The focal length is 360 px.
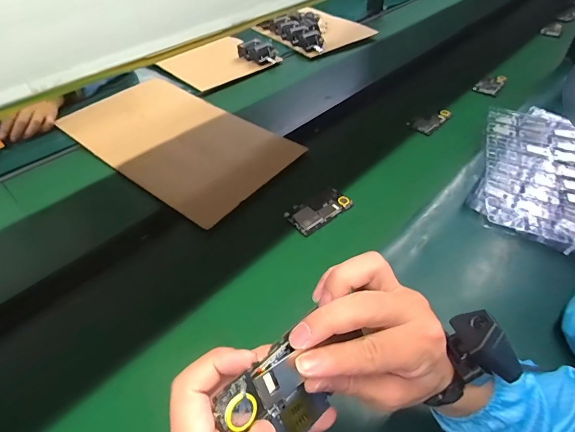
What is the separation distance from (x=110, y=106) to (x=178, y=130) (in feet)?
0.687

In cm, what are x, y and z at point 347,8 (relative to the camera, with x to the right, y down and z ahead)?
(22.7, -78.4, 137.8)

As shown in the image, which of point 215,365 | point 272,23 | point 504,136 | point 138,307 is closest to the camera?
point 215,365

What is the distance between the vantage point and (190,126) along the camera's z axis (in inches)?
33.33

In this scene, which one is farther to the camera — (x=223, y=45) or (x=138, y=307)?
(x=223, y=45)

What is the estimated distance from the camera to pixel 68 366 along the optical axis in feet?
1.785

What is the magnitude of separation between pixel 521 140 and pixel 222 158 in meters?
0.623

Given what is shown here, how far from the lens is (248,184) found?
2.254 ft

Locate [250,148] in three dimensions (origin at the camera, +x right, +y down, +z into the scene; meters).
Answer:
(-0.077, -0.143, 0.769)

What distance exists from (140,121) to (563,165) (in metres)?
0.907

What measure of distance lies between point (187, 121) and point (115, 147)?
0.172 m

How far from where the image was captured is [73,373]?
1.785 feet

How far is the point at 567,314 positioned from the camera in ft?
1.628

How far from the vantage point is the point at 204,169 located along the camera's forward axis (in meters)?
0.735

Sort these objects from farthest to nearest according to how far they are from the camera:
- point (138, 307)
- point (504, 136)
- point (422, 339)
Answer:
point (504, 136) → point (138, 307) → point (422, 339)

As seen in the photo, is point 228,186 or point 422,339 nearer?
point 422,339

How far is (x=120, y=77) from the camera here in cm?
106.7

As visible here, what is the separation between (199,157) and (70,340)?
15.98 inches

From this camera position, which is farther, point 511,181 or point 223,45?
point 223,45

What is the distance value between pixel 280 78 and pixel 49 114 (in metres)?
0.623

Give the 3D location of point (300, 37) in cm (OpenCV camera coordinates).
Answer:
(4.0, -54.9, 111.8)

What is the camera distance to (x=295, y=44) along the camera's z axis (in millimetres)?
1138

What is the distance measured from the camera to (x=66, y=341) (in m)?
0.554
